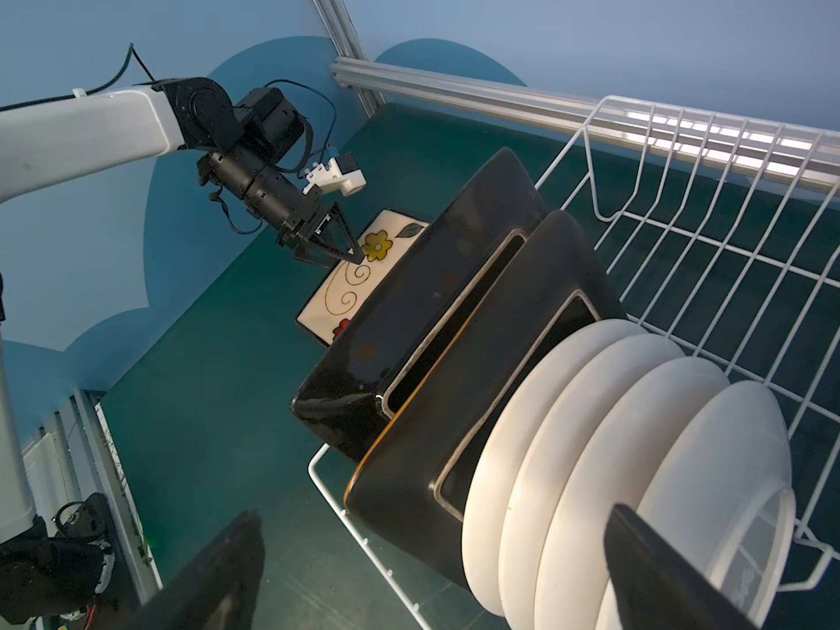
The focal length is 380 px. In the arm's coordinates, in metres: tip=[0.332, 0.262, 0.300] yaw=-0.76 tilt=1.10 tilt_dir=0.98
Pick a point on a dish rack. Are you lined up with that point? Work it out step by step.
Dish rack: at (777, 269)
Where the gripper would land if lowered straight down: (503, 567)
Offset right in the image: about 0.262 m
Offset up in the image: about 0.228 m
Image right, in the arm's axes = (cos(yaw), sin(yaw)) = (cos(-0.76), sin(-0.76)) = (0.725, -0.689)
Image up, in the arm's axes = (-sin(yaw), cos(yaw)) = (0.689, 0.725)
Move = offset right * image right + offset up * image up = 0.262 * (0.725, -0.689) + 0.228 * (0.689, 0.725) = (0.347, -0.015) m
Target = tip + move = (0.332, 0.262) + (0.347, -0.015) = (0.679, 0.247) m
Distance to move = sqrt(0.347^2 + (-0.015)^2) = 0.347 m
Lined up (within 0.02 m)? 0.347 >= 0.02, so no
